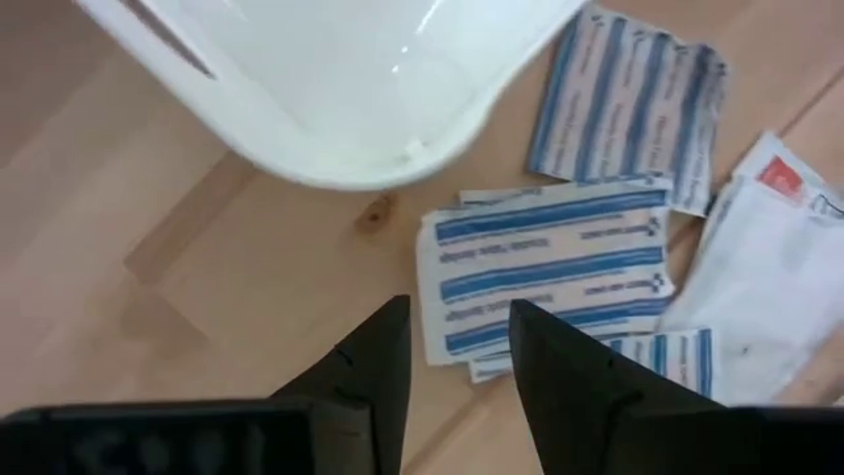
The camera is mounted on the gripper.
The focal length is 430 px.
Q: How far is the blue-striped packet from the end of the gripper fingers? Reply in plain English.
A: The gap between the jaw tips and the blue-striped packet is about 5.0 cm.
